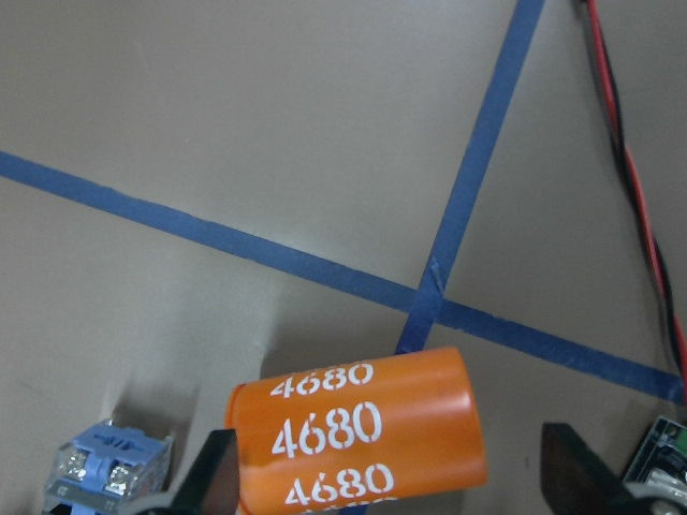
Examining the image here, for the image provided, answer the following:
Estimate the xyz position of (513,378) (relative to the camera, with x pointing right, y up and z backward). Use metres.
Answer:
(0.065, -0.046, -0.193)

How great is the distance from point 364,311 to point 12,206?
0.502 ft

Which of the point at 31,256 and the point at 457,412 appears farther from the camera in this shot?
the point at 31,256

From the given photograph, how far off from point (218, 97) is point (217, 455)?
0.14 metres

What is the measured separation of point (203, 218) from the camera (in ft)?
0.66

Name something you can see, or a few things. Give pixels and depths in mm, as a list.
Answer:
- orange cylinder [360, 435]: 152 mm

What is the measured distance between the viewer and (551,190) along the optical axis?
19.1 centimetres

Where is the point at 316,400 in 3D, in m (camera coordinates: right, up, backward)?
(-0.010, -0.045, -0.159)

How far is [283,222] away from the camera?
0.653 ft

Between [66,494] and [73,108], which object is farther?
[73,108]

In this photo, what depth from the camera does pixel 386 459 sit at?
0.494 ft

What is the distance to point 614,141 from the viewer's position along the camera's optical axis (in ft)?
0.62

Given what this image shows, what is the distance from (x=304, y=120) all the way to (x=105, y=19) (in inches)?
3.63

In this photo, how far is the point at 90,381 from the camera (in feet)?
0.68

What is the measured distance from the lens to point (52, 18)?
0.20 metres

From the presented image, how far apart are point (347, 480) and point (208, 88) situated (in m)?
0.15

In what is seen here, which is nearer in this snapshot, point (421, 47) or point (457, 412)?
point (457, 412)

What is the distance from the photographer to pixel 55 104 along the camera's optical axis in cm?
20.5
